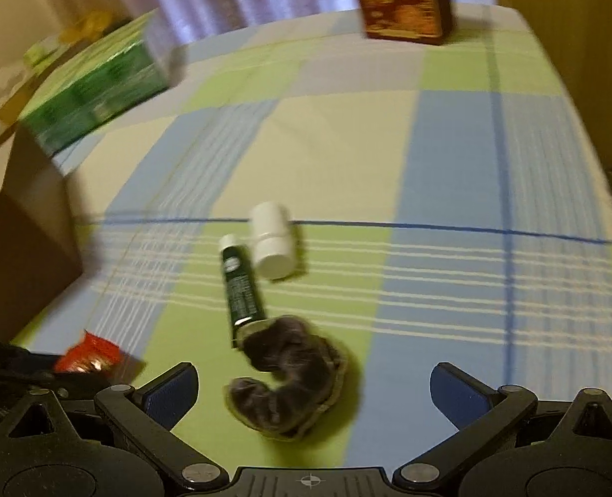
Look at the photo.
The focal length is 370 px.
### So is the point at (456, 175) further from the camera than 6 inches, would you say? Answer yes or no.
yes

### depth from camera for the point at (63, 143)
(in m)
approx. 0.50 metres

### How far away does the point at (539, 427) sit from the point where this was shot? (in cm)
approx. 7 centimetres

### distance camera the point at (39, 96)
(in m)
approx. 0.47 metres

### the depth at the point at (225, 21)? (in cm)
approx. 127 centimetres

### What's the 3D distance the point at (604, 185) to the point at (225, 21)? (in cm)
approx. 147 centimetres

